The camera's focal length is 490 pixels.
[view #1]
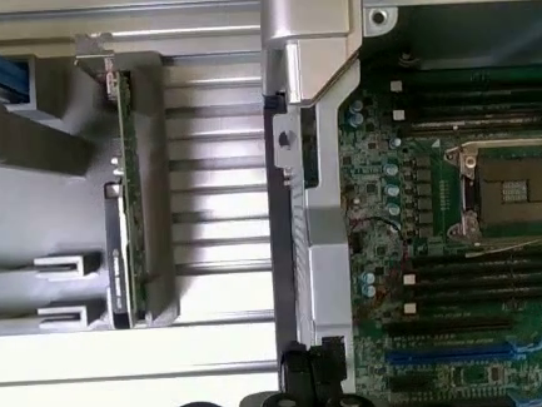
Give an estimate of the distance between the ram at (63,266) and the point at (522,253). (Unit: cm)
33.3 cm
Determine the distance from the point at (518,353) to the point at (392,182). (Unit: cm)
15.6 cm
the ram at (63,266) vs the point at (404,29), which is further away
the ram at (63,266)
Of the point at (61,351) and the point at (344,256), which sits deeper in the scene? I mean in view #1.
the point at (61,351)
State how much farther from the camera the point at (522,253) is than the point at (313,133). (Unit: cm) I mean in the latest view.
13.2 cm
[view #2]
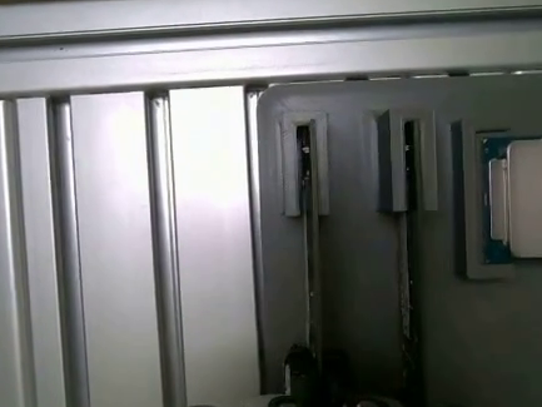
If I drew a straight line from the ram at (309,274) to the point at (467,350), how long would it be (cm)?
6.6 cm
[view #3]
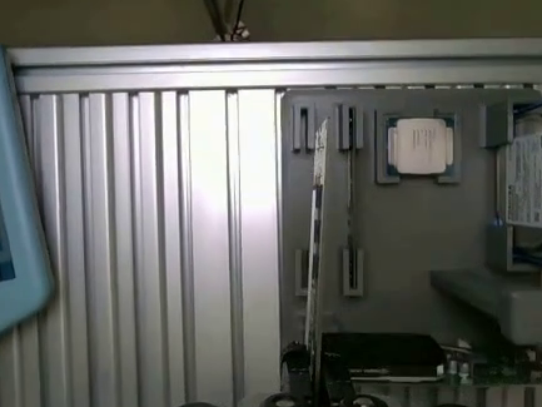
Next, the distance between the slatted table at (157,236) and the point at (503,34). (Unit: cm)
119.1 cm
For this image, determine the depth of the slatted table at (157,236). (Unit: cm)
39.6 cm
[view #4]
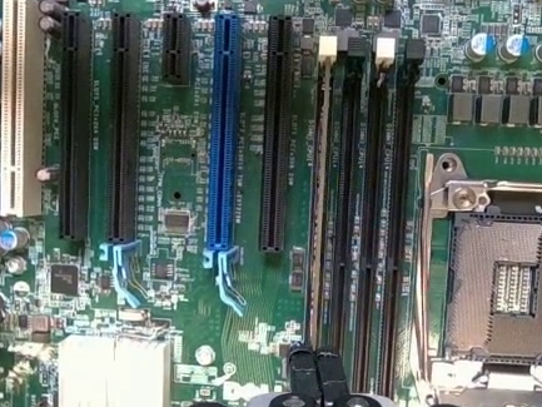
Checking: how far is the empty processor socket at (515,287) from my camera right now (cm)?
19.1 cm
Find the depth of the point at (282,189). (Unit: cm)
19.3 cm
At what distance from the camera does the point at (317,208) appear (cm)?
19.4 cm
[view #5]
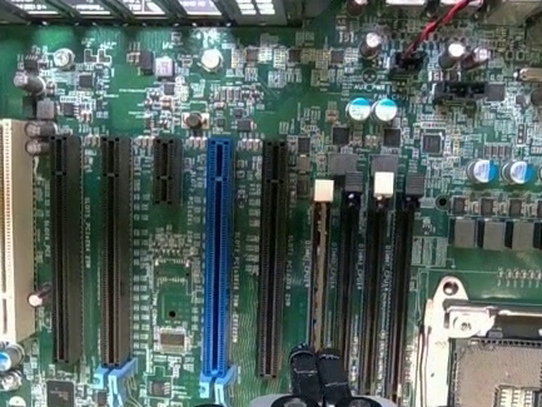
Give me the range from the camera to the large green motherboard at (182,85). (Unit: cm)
18.9 cm
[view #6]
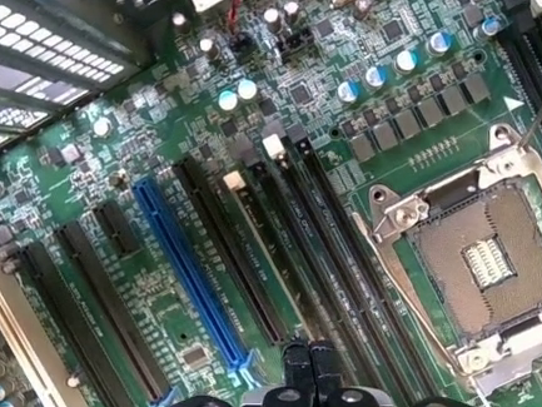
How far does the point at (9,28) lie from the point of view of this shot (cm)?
13.1 cm
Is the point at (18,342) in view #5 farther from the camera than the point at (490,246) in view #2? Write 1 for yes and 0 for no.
1
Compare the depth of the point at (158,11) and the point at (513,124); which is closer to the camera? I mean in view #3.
the point at (513,124)
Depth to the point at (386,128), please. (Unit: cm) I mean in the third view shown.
37.7 cm
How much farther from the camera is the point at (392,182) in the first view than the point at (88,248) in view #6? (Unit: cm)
14.1 cm
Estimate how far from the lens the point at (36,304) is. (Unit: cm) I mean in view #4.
20.7 cm
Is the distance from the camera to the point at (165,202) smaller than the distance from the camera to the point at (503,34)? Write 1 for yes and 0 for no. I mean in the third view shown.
1
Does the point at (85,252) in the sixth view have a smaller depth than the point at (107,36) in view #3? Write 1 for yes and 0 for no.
1
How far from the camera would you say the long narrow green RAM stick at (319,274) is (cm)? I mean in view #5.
18.8 cm
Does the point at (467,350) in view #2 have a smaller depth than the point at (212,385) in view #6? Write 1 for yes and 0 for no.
1
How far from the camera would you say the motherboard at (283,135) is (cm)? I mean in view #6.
20.4 cm
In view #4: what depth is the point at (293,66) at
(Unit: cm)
19.4 cm
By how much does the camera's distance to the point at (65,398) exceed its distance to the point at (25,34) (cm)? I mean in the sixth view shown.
7.8 cm
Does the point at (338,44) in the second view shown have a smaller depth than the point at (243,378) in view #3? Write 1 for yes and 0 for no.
1
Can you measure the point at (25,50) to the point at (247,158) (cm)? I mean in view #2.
9.9 cm
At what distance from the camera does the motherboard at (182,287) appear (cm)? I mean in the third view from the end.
20.2 cm
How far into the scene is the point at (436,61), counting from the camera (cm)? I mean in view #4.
19.1 cm
